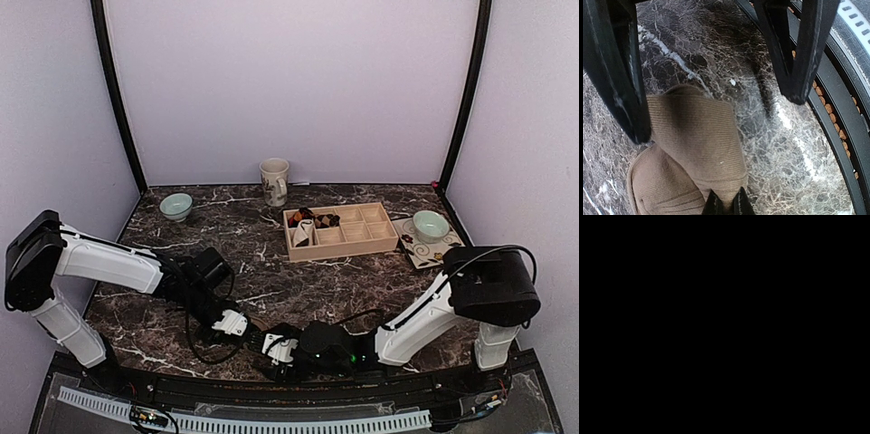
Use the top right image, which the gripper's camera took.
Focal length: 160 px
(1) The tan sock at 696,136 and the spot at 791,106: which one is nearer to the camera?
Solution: the tan sock at 696,136
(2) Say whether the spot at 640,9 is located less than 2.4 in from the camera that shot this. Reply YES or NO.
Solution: NO
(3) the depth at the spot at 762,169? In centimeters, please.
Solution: 10.5 cm
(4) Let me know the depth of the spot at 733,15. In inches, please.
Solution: 5.0 in
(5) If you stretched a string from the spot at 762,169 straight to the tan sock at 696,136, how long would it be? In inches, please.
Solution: 2.2 in
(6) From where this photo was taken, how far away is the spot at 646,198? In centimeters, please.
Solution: 10.1 cm
